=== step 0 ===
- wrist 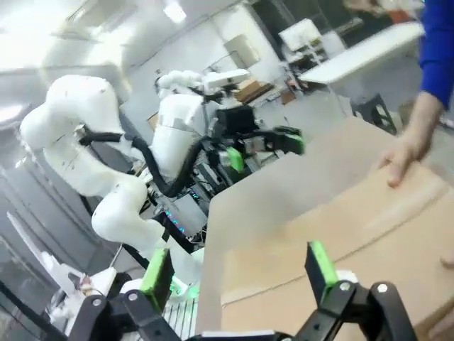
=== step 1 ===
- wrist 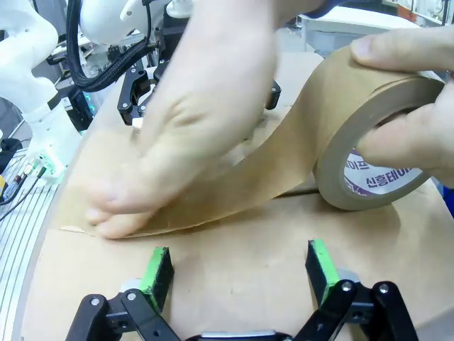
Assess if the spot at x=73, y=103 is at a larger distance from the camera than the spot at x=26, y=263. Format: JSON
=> {"estimate": true}
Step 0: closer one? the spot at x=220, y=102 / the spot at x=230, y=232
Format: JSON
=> {"estimate": "spot at x=220, y=102"}
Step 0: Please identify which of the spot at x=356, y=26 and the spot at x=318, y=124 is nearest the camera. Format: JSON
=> {"estimate": "spot at x=318, y=124"}
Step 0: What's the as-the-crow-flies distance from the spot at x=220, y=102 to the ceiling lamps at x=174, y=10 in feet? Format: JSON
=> {"estimate_ft": 13.2}
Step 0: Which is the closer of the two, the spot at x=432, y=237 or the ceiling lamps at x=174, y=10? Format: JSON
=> {"estimate": "spot at x=432, y=237"}
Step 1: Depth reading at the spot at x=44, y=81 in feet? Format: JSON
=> {"estimate_ft": 1.5}
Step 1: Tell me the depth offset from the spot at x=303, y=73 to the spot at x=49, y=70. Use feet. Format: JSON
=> {"estimate_ft": 7.3}
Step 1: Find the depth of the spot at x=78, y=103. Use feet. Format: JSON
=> {"estimate_ft": 5.2}
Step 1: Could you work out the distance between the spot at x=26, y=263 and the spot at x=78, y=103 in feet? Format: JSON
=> {"estimate_ft": 4.9}
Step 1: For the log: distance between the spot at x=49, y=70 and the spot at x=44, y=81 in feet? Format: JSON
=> {"estimate_ft": 11.2}
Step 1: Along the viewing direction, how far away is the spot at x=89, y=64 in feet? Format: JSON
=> {"estimate_ft": 5.7}
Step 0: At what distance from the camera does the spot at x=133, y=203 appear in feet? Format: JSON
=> {"estimate_ft": 2.3}
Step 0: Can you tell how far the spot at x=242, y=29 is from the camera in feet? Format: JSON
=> {"estimate_ft": 16.1}
